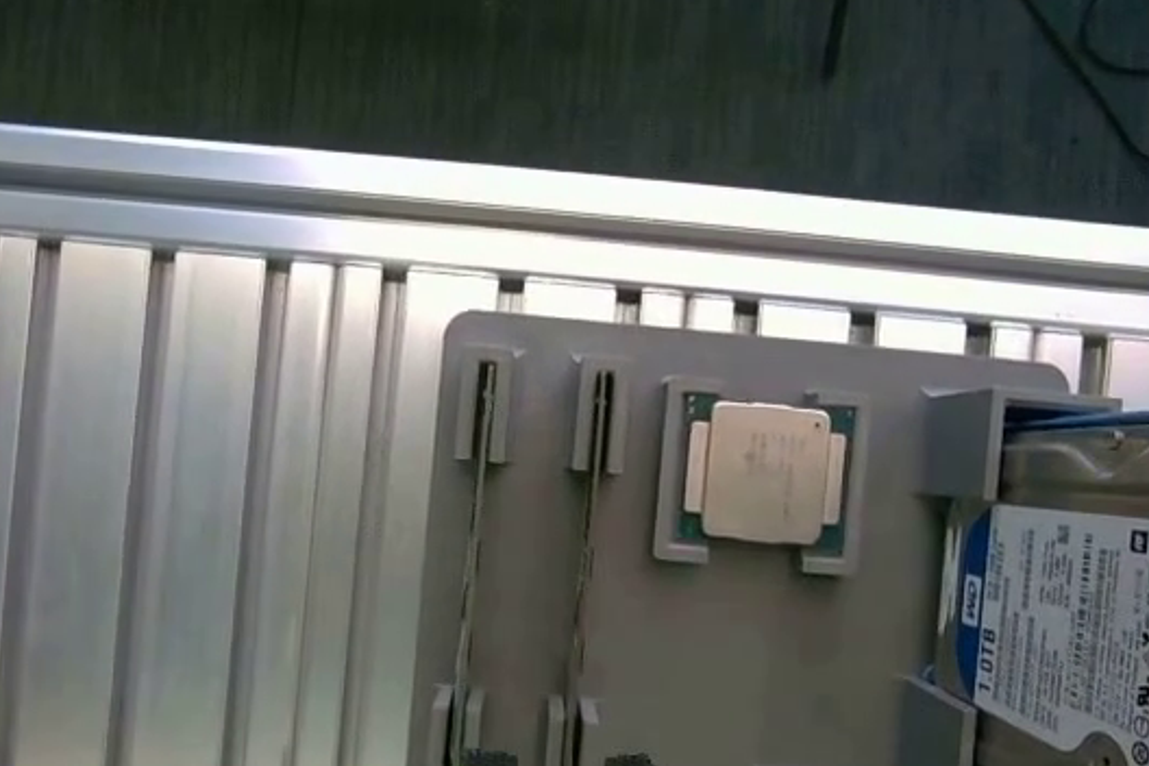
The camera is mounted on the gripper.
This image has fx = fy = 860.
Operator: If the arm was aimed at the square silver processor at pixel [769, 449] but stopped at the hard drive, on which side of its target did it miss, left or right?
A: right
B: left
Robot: A: right
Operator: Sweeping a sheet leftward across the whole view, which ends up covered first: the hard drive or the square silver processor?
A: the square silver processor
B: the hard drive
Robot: B: the hard drive
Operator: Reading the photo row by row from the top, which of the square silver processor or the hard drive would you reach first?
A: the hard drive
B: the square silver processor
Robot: B: the square silver processor
